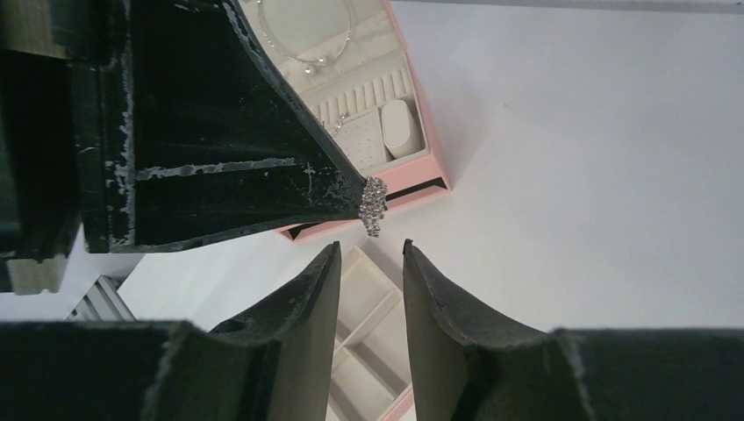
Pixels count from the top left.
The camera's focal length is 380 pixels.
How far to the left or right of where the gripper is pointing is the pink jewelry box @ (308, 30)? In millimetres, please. Left 82 mm
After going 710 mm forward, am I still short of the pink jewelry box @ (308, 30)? No
